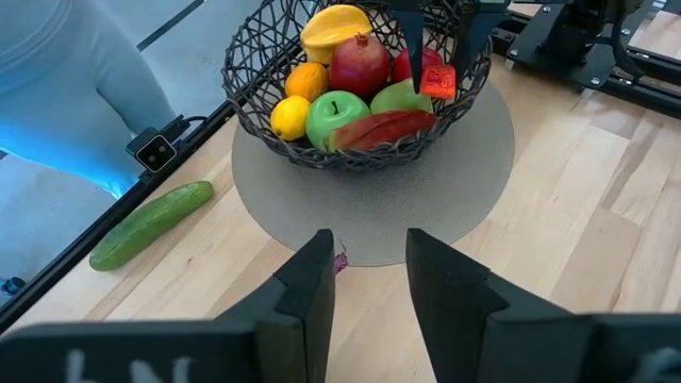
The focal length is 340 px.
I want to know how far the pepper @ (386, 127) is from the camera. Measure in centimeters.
35.6 centimeters
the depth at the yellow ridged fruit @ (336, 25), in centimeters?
46.0 centimeters
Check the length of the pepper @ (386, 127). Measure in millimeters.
120 millimeters
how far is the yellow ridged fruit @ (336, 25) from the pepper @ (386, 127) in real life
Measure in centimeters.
19.7 centimeters
